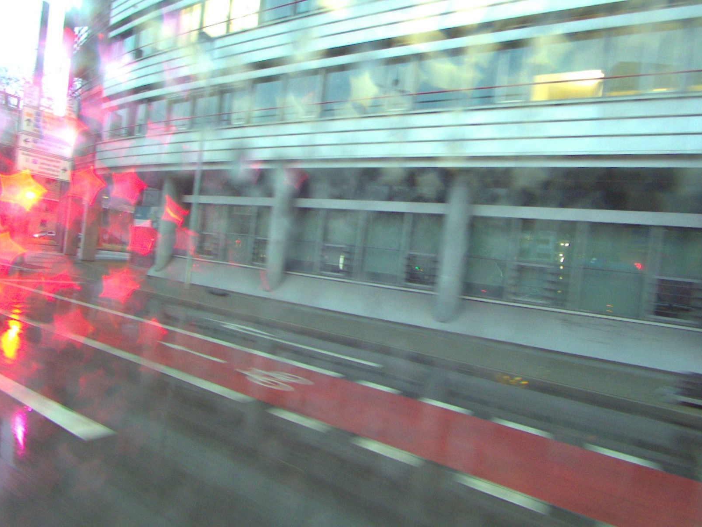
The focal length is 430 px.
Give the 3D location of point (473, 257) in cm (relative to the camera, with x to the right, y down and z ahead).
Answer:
(341, -15, 1231)

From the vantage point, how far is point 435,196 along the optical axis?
42.3 feet

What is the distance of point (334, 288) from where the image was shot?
1374 cm

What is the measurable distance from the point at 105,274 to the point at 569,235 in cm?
2047

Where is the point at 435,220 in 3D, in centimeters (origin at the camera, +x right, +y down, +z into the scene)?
(248, -122, 1308)

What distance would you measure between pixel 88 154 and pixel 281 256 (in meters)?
12.9

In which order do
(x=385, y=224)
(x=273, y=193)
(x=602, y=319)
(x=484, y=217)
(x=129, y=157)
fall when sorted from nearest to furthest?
(x=602, y=319), (x=484, y=217), (x=385, y=224), (x=273, y=193), (x=129, y=157)

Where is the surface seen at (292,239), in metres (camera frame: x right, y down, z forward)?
(-2.08, -0.83, 15.19)

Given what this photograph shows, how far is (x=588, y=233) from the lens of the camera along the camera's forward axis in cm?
1136

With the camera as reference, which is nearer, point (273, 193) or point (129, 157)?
point (273, 193)

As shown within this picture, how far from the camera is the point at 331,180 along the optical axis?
47.6 ft

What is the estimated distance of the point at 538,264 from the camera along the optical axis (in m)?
11.6

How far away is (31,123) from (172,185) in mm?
7799

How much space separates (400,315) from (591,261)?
4973 mm

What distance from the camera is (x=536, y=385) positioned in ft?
26.5

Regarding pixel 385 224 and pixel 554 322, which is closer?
pixel 554 322

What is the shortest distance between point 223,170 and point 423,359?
33.8ft

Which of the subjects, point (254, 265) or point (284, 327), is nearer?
point (284, 327)

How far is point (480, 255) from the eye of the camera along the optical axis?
12.4m

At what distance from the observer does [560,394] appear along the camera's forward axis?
7.84m

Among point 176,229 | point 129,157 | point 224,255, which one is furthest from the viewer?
point 129,157

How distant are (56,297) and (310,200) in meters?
14.1

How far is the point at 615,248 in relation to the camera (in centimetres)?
1105
